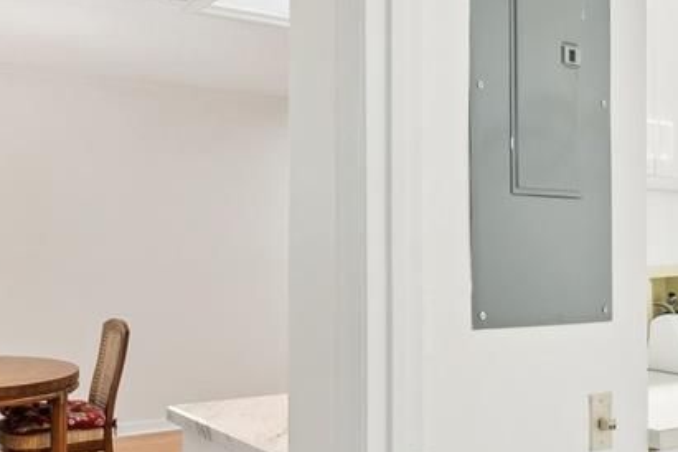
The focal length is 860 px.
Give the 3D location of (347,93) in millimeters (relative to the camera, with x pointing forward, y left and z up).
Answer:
(1340, -9, 204)

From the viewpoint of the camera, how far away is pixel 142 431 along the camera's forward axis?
18.5 ft

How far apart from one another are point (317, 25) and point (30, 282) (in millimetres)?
4354

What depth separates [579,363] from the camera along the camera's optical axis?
1.68 metres

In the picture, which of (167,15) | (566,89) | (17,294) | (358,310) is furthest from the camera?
(17,294)

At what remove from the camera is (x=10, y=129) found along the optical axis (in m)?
5.17

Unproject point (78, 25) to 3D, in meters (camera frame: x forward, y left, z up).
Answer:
(4.29, 1.33, 1.01)

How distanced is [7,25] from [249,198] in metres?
2.38

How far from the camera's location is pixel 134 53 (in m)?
4.92

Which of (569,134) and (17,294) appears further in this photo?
(17,294)

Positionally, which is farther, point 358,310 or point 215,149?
point 215,149

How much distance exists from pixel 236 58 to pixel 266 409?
3521 millimetres

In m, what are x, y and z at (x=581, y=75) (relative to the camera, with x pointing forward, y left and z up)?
(1.70, -0.46, 0.29)

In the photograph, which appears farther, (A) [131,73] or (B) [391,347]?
(A) [131,73]

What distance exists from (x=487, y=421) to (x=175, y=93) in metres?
4.72

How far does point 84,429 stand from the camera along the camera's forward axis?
3681 millimetres

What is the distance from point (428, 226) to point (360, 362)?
0.86ft

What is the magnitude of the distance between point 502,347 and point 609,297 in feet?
1.03

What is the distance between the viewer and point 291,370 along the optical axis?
4.80ft

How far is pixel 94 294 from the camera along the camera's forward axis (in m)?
5.52

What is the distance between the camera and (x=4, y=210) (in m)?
5.17

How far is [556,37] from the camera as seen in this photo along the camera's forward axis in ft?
5.45

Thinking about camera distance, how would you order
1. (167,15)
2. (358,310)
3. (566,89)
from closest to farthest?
(358,310), (566,89), (167,15)
